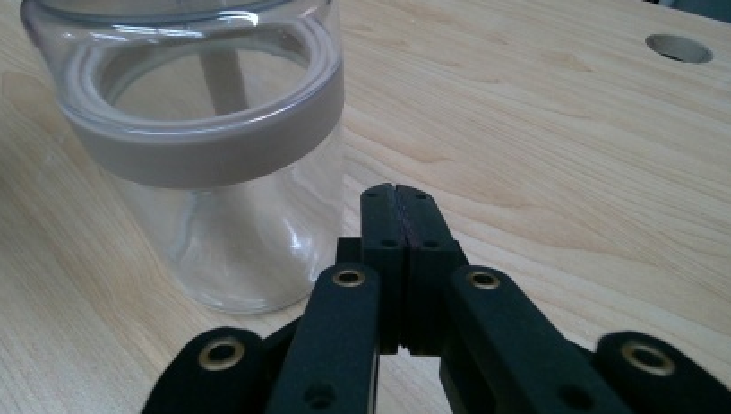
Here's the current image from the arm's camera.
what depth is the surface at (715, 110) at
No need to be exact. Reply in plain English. Measured from the camera, the surface at (715, 110) is 26 centimeters away.
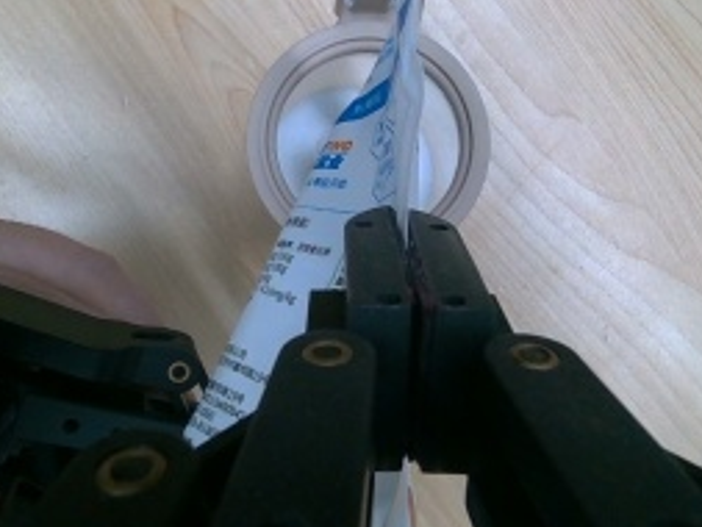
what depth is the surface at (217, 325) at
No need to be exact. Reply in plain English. Measured from the camera, the surface at (217, 325) is 28 centimeters away.
